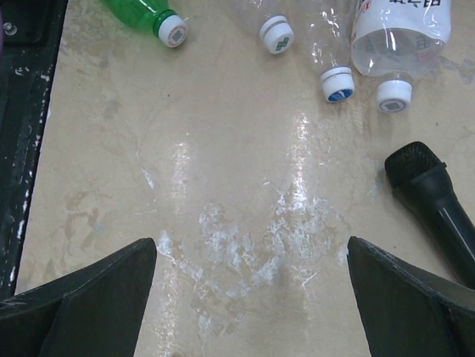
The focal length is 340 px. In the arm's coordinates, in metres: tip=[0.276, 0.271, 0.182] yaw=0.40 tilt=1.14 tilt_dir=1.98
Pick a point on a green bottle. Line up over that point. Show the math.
Green bottle: at (141, 12)
Where the gripper would land: (253, 271)
Gap right in the picture ≈ -0.117 m
Gap up in the picture ≈ 0.260 m
Picture right, in the arm's axes = (cos(yaw), sin(yaw)) = (cos(0.40), sin(0.40)) = (0.921, 0.389)
Picture up, in the arm's axes = (-sin(yaw), cos(yaw)) = (-0.389, 0.921)
Move = gap right × picture right + gap up × picture up = -0.117 × (0.921, 0.389) + 0.260 × (-0.389, 0.921) = (-0.209, 0.194) m
New position = tip + move = (0.276, 0.271) + (-0.209, 0.194) = (0.067, 0.465) m
Length of the move = √((-0.209)² + 0.194²) = 0.285 m
Lined up before the move (within 0.02 m)? 0.285 ≥ 0.02, so no
